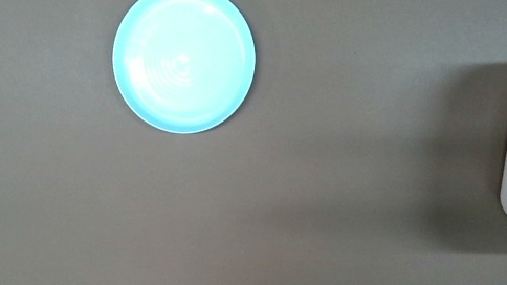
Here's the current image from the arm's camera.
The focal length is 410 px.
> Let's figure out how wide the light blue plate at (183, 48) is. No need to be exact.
About 19 centimetres, judging by the image.
